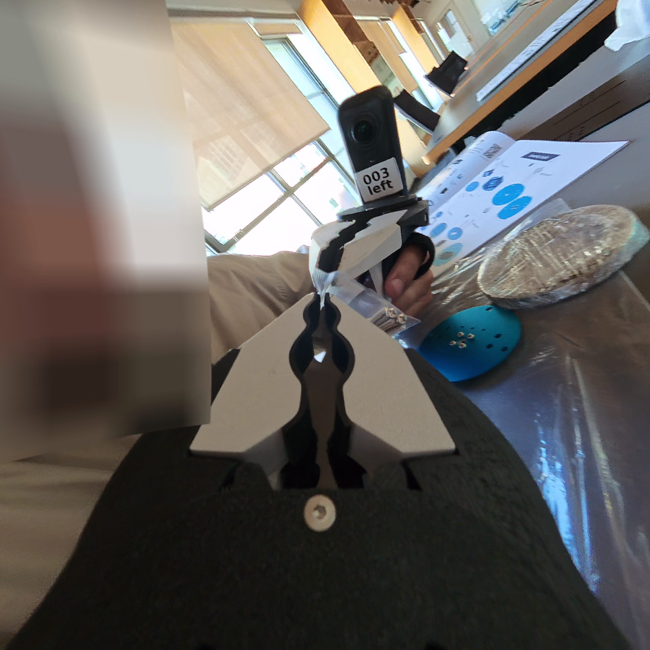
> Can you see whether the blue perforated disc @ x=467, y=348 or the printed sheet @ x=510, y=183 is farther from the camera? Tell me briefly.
The printed sheet.
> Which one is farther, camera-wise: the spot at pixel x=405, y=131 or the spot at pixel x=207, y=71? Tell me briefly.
I'd go with the spot at pixel x=405, y=131.
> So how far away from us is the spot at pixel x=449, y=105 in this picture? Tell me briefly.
The spot at pixel x=449, y=105 sits about 150.2 cm away.
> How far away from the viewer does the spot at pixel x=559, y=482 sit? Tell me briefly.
Looks like 11.9 cm.
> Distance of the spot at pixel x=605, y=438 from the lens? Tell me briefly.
Roughly 11.8 cm from the viewpoint.
